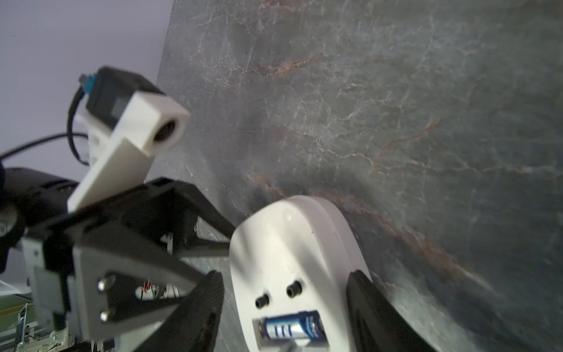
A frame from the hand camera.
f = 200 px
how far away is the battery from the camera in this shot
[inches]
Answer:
About 4.3 in
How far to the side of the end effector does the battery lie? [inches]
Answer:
Right: 0.2 in
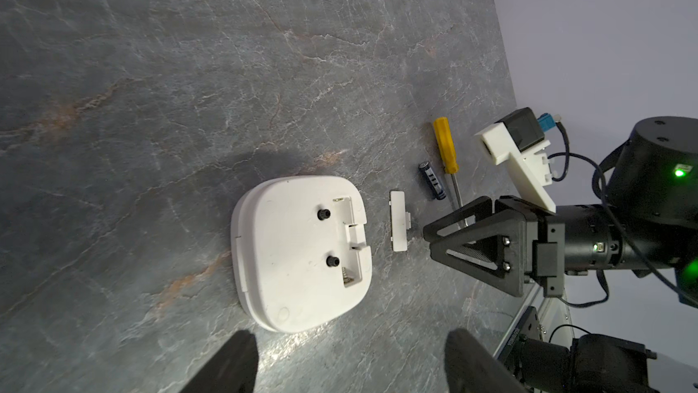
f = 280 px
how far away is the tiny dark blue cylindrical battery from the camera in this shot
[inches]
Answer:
About 12.5 in
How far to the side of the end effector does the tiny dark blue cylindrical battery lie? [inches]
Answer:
Right: 3.5 in
